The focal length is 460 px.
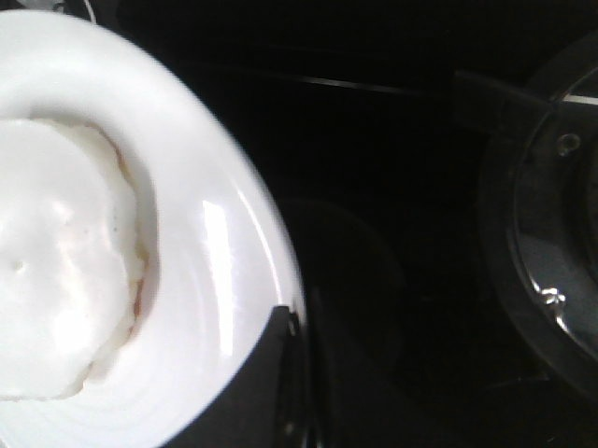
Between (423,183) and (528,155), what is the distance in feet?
0.159

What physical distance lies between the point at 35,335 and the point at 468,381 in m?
0.181

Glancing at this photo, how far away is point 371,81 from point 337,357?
0.200 metres

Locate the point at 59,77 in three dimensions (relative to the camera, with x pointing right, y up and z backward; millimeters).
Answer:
(-66, 38, -130)

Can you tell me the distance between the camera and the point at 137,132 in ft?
0.420

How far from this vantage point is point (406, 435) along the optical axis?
61 millimetres

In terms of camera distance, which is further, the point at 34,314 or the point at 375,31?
the point at 375,31

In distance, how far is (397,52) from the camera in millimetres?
251

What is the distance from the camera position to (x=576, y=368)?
198 millimetres

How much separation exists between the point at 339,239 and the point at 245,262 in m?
0.128

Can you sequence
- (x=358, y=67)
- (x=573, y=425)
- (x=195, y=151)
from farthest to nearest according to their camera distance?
(x=358, y=67) → (x=573, y=425) → (x=195, y=151)

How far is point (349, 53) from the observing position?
0.259 meters

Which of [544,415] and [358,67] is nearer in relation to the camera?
[544,415]

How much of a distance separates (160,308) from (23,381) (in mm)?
50

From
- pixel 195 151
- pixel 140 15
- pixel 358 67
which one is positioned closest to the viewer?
pixel 195 151

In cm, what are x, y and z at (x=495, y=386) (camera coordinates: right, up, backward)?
(9.1, -7.9, -21.2)

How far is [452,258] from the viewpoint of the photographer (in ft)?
0.743

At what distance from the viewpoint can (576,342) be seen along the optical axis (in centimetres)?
19.7

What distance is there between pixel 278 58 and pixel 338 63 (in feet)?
0.120

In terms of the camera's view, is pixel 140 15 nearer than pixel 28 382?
No

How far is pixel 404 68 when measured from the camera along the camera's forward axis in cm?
24.8

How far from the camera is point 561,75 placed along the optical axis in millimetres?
213

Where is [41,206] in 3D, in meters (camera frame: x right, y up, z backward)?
(-0.073, 0.002, -0.134)
